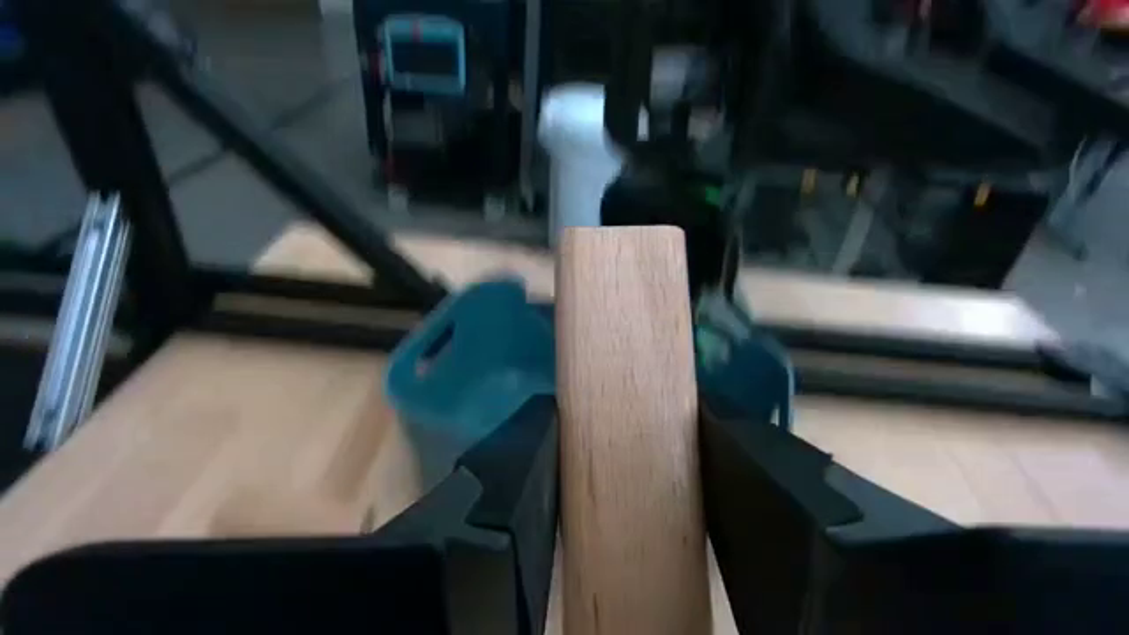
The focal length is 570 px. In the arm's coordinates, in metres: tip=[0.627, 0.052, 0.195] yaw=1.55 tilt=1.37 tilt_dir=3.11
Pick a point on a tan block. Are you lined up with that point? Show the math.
Tan block: at (627, 424)
Spot straight below the gripper: (620, 415)
Error right in the picture ≈ -0.001 m
Error up in the picture ≈ -0.012 m
Picture right, in the arm's axes = (cos(yaw), sin(yaw)) = (cos(1.55), sin(1.55)) = (0.021, 1.000)
Picture up, in the arm's axes = (-sin(yaw), cos(yaw)) = (-1.000, 0.021)
Move = error right × picture right + error up × picture up = -0.001 × (0.021, 1.000) + (-0.012) × (-1.000, 0.021) = (0.012, -0.001) m
Target = tip + move = (0.627, 0.052) + (0.012, -0.001) = (0.639, 0.051) m
Distance to move = √(0.012² + (-0.001)²) = 0.012 m
Lined up (within 0.02 m)? 0.012 < 0.02, so yes
